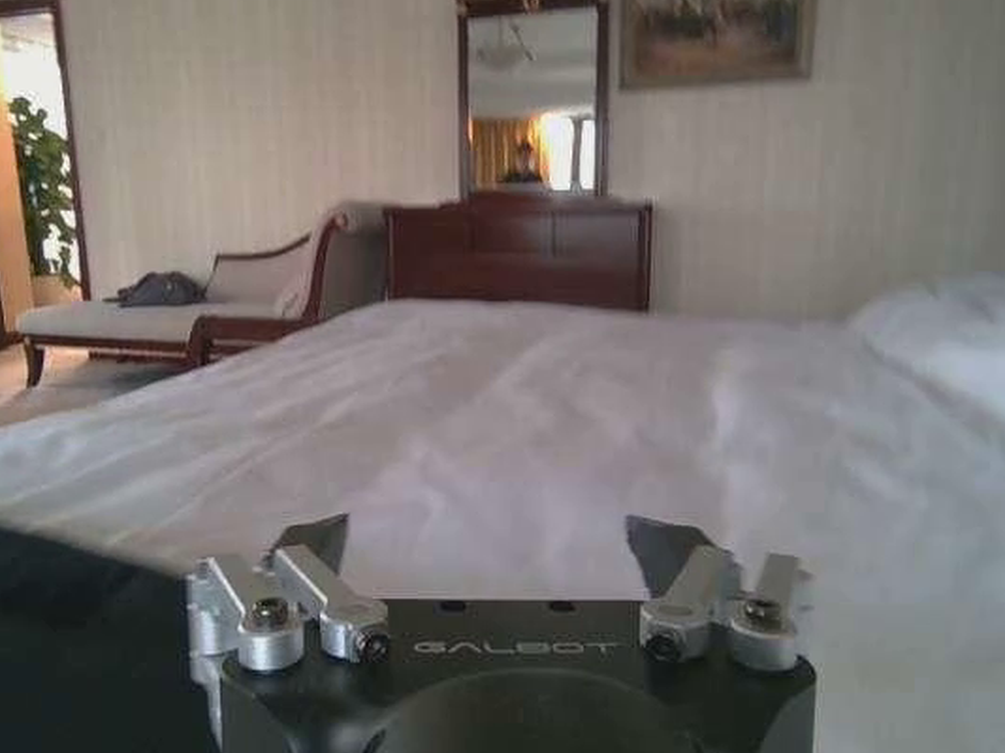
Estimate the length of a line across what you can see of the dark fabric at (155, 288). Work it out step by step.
Real size ≈ 44.5 cm
Opposite edges: (119, 291), (199, 286)
Size in pixels = √((199 − 119)² + (291 − 286)²) = 80 px
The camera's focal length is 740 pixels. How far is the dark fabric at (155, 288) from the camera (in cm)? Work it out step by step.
Distance = focal length × real size ÷ size in pixels = 740 × 44.5 ÷ 80 = 411.6 cm
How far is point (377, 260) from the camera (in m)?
3.508
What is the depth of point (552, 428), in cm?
74.0
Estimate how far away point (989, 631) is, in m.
0.397
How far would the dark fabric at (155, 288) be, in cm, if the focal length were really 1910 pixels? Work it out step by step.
Distance = focal length × real size ÷ size in pixels = 1910 × 44.5 ÷ 80 = 1062.4 cm
